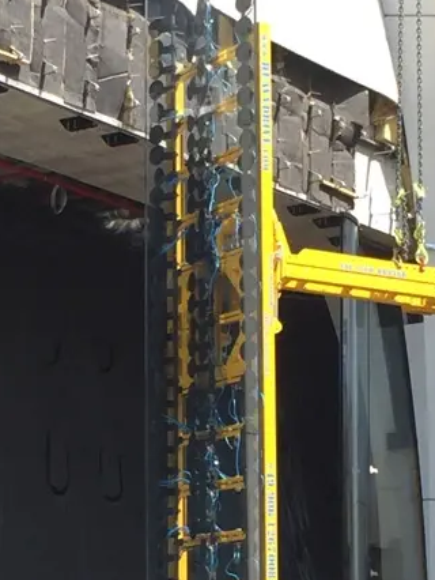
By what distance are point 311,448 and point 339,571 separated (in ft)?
6.82

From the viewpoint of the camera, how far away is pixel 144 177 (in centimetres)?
2385

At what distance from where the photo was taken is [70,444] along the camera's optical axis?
28514 mm

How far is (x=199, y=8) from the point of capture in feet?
71.0

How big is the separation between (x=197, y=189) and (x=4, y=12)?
294cm

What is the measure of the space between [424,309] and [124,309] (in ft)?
20.6

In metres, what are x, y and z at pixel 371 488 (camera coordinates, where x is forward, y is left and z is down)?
(27.49, -2.25, 2.88)

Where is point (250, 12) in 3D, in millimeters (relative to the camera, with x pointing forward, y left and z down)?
(21099, -363, -3045)

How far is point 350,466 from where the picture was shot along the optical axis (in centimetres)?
2715

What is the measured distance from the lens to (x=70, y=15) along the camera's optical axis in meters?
21.4

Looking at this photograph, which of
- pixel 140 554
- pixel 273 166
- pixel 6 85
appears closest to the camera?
pixel 6 85

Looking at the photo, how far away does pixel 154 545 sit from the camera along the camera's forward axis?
2081 cm

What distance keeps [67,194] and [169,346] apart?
20.3ft

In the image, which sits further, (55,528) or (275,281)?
(55,528)

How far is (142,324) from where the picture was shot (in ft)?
97.9

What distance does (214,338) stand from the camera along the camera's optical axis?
20.9 metres

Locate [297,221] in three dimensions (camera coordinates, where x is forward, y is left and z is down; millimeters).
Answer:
(26485, -1106, -952)

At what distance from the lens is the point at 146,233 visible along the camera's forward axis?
21579 millimetres

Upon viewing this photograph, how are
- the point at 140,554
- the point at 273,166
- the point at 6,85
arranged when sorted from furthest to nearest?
the point at 140,554 → the point at 273,166 → the point at 6,85

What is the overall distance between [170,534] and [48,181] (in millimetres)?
6944

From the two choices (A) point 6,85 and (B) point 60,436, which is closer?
(A) point 6,85

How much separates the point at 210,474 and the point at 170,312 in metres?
2.00
